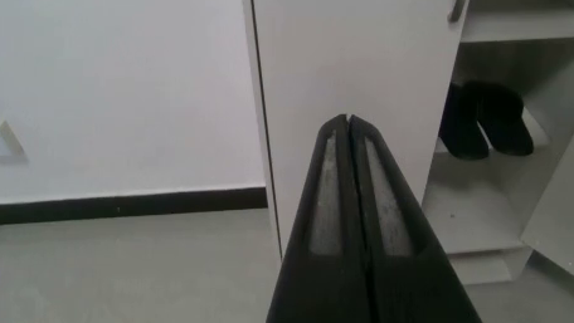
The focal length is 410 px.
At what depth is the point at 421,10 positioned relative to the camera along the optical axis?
0.41 meters

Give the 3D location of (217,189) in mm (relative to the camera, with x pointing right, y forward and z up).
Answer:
(-153, 931, -60)

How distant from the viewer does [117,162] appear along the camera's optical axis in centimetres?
87.7

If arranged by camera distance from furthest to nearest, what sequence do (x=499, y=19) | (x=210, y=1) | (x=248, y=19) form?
(x=210, y=1), (x=499, y=19), (x=248, y=19)

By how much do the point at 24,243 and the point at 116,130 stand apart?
14.30 inches

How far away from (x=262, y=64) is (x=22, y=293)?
755mm

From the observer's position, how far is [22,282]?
0.88m

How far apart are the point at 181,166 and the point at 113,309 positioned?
11.92 inches

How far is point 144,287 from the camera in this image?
0.85 metres

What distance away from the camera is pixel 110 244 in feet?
3.04

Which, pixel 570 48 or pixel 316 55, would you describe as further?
pixel 570 48

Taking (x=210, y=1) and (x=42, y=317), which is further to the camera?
(x=42, y=317)

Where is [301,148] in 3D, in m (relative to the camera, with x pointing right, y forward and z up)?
(0.019, 0.518, 0.017)

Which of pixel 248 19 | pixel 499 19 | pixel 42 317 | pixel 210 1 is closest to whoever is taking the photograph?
pixel 248 19

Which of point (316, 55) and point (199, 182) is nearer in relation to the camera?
point (316, 55)

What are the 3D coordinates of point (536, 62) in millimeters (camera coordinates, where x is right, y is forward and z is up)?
(416, 655, 166)

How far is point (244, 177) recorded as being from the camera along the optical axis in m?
0.92

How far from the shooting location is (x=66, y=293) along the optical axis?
0.86 metres

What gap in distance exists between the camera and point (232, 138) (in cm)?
84.3

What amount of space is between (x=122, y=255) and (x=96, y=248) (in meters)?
0.07

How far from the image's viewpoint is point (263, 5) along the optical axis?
390 mm

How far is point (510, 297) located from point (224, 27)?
29.18 inches

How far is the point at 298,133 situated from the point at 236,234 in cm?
48.0
